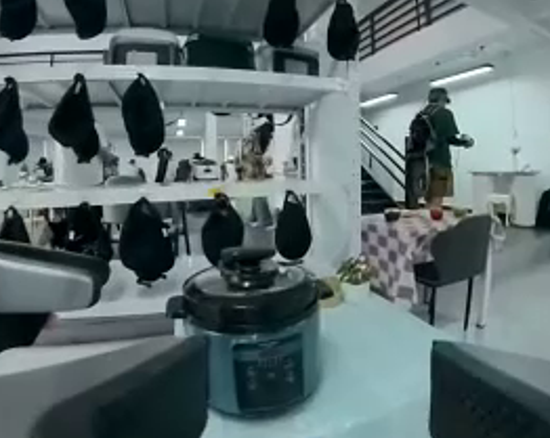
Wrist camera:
From the viewpoint of this photo, the cooker @ x=261, y=338 is 18.5 inches away.
The point at x=280, y=237 has a depth from the camera of 47.8 inches.
The range from the camera to the point at x=456, y=55 is 150.0 inches.
Measured from the camera, the closer of the point at x=483, y=95 and the point at x=196, y=1 is the point at x=196, y=1.
The point at x=420, y=344 has a depth from the camera of 27.5 inches.
From the lens, the point at x=286, y=45 is about 45.5 inches away.
In this image, the depth of the point at x=290, y=302 is roughly 19.9 inches.
